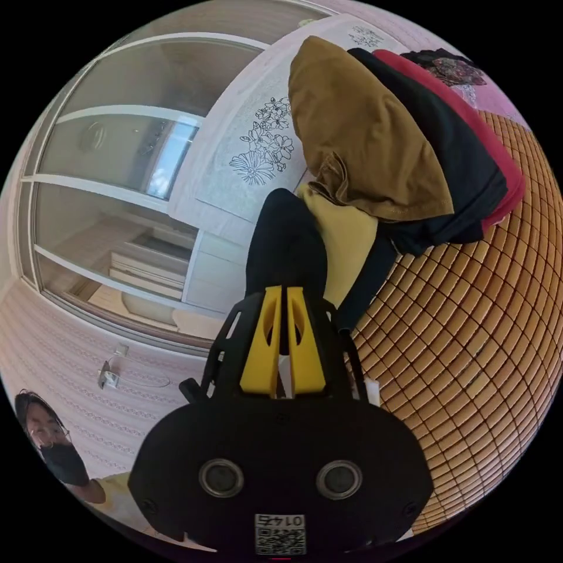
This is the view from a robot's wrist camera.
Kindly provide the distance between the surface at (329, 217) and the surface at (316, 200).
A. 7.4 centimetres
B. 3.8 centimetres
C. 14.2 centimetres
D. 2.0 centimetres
B
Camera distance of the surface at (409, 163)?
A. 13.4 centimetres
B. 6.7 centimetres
A
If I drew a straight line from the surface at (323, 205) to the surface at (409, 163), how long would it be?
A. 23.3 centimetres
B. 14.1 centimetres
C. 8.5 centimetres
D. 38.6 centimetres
B
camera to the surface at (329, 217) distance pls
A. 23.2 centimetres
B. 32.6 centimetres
A
